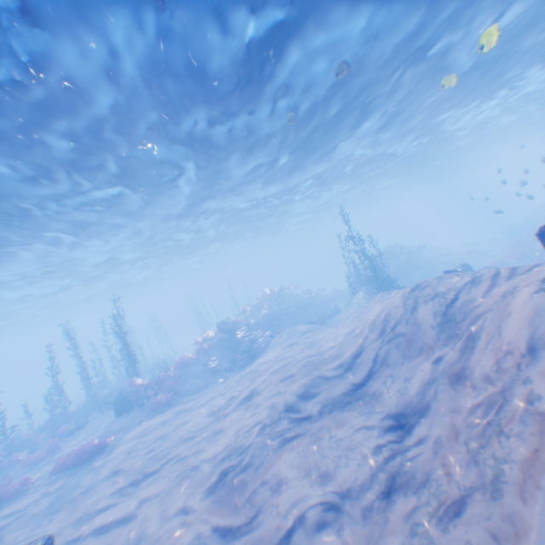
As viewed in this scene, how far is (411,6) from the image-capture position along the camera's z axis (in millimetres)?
9875

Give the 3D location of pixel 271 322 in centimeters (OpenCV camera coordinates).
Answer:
(-12, 474, 2592)

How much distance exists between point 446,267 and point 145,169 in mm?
27609

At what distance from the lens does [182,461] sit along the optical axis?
959 centimetres

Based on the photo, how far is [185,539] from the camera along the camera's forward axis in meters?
6.18

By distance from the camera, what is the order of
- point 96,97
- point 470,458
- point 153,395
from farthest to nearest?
1. point 153,395
2. point 96,97
3. point 470,458

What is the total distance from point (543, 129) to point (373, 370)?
52726mm

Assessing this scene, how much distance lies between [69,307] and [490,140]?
219 ft

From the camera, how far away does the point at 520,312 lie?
5.48 meters

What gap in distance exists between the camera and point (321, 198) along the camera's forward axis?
33.3m

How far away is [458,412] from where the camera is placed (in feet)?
18.5

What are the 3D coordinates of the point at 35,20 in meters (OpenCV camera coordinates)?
(-5.59, -5.95, 6.42)

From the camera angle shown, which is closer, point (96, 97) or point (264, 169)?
point (96, 97)

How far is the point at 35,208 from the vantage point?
1391 centimetres

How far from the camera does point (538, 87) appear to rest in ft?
73.2

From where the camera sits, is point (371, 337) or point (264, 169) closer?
point (371, 337)

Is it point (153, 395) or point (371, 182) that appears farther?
point (371, 182)

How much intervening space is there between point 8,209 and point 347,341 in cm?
1735

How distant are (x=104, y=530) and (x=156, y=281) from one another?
46351mm

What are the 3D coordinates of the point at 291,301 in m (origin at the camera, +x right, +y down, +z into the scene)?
(2.16, 3.31, 30.73)

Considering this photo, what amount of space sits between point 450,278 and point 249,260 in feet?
203

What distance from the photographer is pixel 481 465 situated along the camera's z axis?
14.5ft

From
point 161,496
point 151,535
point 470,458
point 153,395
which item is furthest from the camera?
point 153,395
